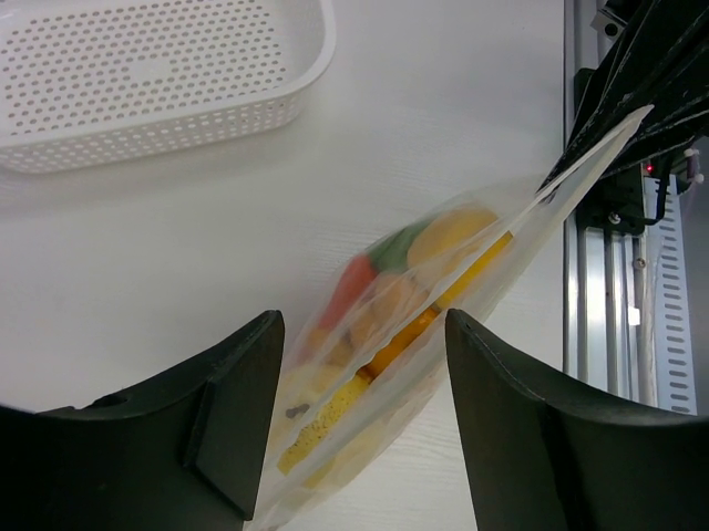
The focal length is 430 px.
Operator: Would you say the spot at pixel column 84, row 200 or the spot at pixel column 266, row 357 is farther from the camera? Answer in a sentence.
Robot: I'd go with the spot at pixel column 84, row 200.
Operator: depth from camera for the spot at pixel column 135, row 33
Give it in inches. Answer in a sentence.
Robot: I'd say 17.5 inches.
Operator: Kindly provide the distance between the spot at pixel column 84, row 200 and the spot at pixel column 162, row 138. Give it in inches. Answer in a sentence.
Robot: It comes to 3.8 inches.
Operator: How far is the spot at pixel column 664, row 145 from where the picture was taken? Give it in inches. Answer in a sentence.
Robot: The spot at pixel column 664, row 145 sits about 7.5 inches away.
